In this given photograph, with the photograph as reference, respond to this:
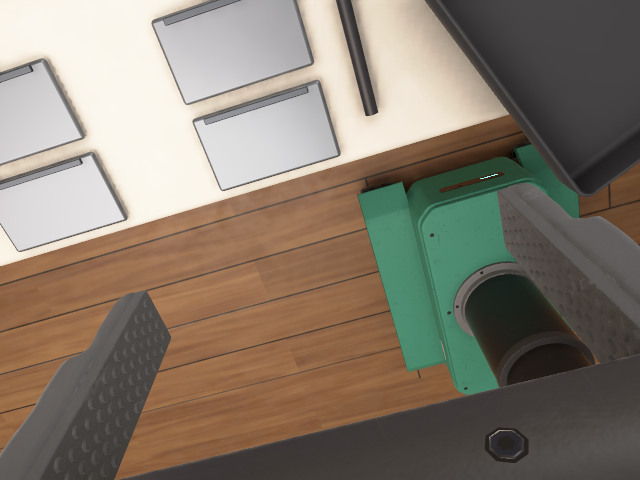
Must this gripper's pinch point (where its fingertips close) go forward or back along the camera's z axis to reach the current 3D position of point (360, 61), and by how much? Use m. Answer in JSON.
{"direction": "forward", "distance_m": 0.187}

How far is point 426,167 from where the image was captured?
1158 millimetres

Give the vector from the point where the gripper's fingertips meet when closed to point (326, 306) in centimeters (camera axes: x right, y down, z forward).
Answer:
(1.7, 17.2, 117.0)

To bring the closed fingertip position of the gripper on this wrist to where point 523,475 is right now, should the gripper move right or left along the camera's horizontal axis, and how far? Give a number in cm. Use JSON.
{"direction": "right", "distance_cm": 2.0}

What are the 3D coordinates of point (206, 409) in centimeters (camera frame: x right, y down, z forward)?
(-34.4, 51.3, 147.3)

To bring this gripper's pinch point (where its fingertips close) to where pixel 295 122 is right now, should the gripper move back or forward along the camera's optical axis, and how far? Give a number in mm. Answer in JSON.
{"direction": "forward", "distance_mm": 209}

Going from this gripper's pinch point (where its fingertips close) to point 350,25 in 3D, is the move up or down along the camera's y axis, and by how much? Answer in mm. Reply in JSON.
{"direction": "up", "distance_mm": 154}

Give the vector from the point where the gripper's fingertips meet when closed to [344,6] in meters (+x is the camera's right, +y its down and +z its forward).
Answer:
(0.015, -0.165, 0.172)

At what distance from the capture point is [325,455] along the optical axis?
61 millimetres

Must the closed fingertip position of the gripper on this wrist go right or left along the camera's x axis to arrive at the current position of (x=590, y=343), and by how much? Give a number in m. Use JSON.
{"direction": "right", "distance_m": 0.057}

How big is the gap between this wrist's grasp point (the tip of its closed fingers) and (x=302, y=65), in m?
0.23

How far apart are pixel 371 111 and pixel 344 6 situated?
0.07m

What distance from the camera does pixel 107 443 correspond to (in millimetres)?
114

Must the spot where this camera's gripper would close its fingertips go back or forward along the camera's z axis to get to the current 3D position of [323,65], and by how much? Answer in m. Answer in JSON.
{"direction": "forward", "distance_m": 0.198}

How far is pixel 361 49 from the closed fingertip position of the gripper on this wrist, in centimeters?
23.5

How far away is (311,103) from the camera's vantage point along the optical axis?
0.36 m

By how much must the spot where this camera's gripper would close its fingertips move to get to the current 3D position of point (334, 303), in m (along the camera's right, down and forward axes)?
(0.038, 0.163, 1.166)

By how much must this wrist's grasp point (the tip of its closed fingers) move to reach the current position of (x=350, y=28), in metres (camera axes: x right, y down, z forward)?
(0.020, -0.153, 0.178)
